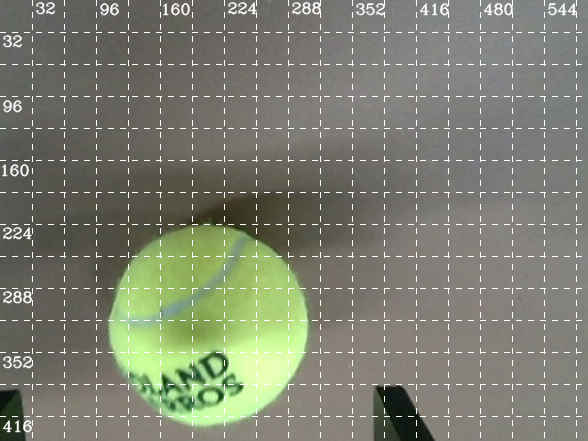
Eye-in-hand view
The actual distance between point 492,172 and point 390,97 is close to 0.049 meters.
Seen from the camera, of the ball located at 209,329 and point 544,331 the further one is point 544,331.
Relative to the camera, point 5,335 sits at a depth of 0.253 meters.
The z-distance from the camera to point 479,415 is 0.294 meters.
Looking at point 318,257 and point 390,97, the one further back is point 318,257.
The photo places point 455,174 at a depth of 0.219 meters.
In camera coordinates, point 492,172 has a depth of 0.219 meters.
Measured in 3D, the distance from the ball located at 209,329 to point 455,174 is 0.104 meters.
